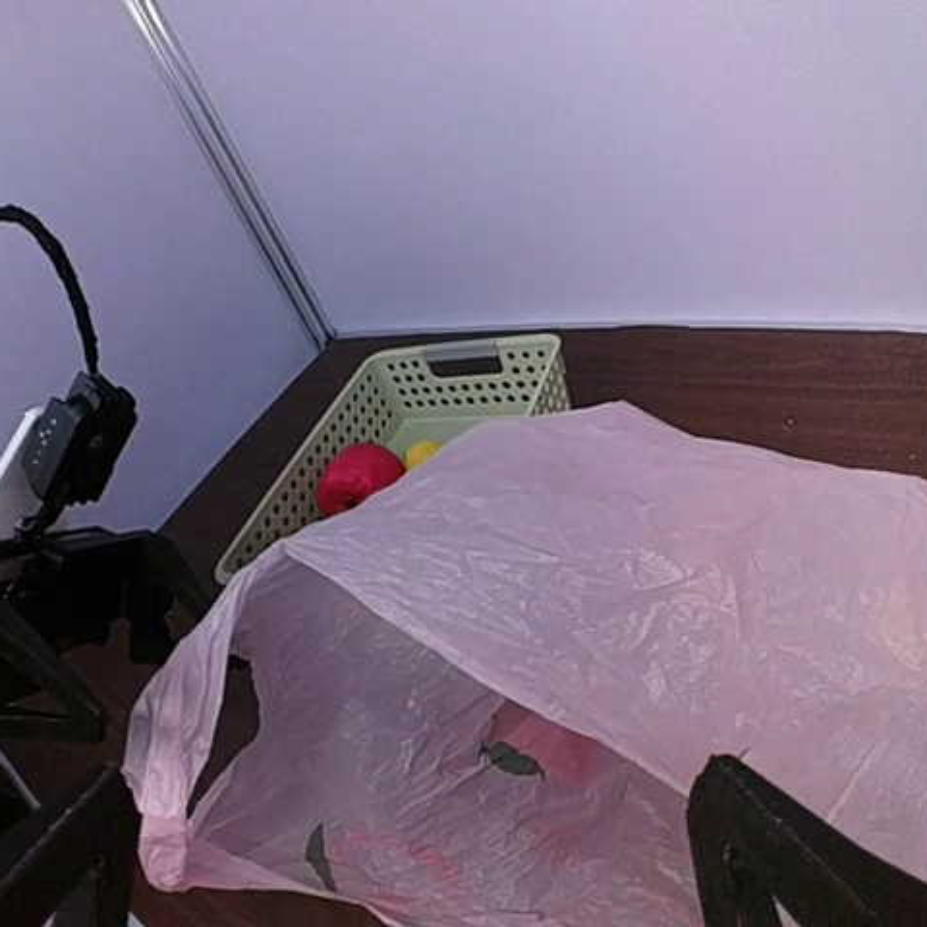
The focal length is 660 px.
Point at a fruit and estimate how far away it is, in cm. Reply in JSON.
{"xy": [364, 468], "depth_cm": 54.4}
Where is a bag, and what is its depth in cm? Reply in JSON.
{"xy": [505, 657], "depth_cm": 19.8}
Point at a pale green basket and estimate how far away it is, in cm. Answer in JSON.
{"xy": [398, 404], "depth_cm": 68.3}
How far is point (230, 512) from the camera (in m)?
0.709
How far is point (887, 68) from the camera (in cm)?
37.2
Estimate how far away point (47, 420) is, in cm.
23.5
